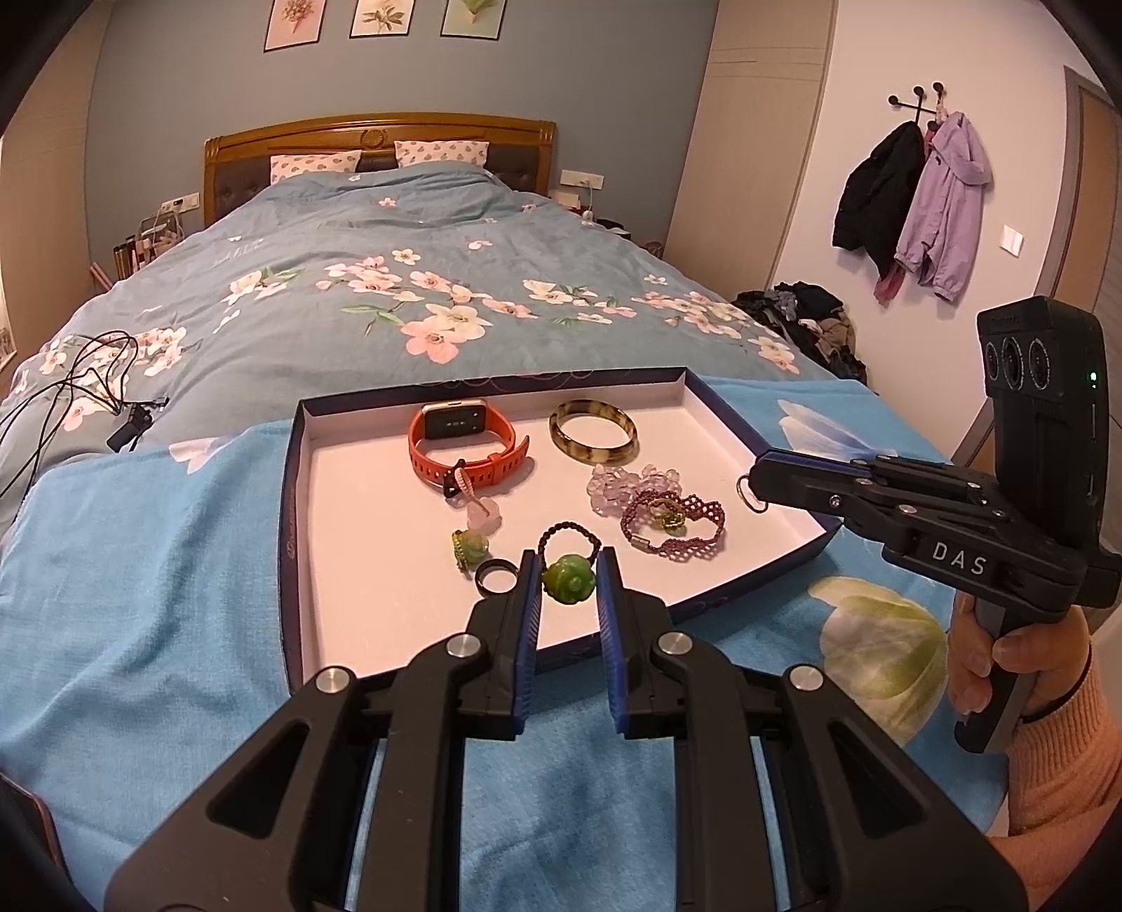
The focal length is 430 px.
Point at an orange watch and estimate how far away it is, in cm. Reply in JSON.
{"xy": [469, 416], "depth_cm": 26.8}
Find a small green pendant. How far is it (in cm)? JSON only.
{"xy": [570, 581], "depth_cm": 12.0}
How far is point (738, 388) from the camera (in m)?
0.394
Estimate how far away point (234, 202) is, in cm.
132.1
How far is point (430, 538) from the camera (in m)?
0.212
